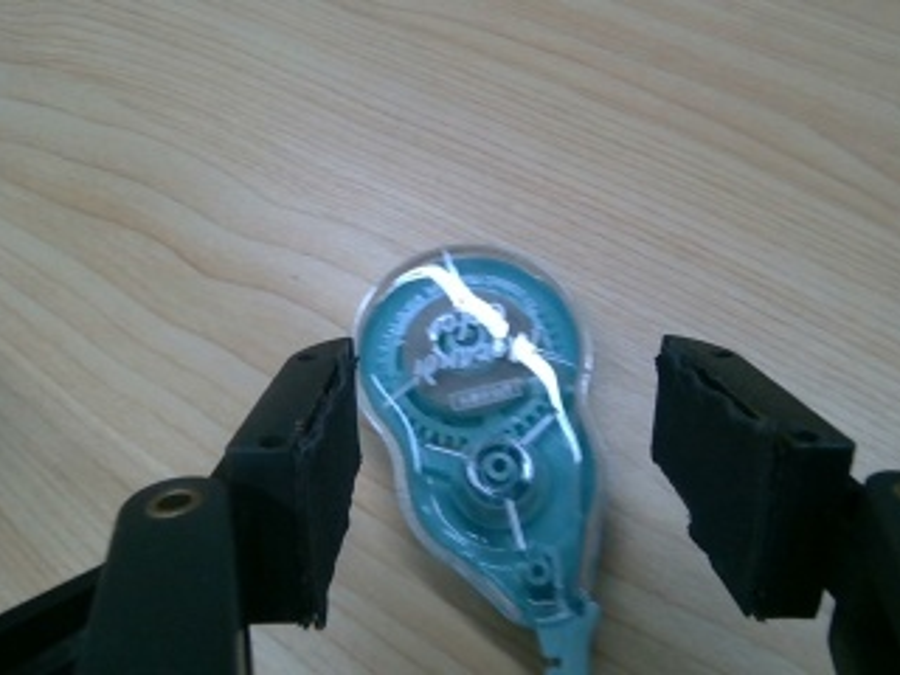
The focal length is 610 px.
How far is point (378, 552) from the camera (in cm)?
12.3
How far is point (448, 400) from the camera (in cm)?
12.5
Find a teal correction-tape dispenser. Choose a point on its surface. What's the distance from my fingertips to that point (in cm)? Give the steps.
Where the fingertips would meet: at (503, 372), depth ≈ 11.2 cm
Teal correction-tape dispenser: at (471, 336), depth ≈ 12.9 cm
Ahead = object depth - fingertip depth = 12.9 - 11.2 = 1.7 cm
Right of the fingertips ≈ -0.5 cm
Down from the fingertips ≈ -0.7 cm
Straight-line distance = sqrt(ahead^2 + right^2 + down^2) = sqrt(1.7^2 + (-0.5)^2 + (-0.7)^2) = 1.9 cm
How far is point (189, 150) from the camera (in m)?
0.180
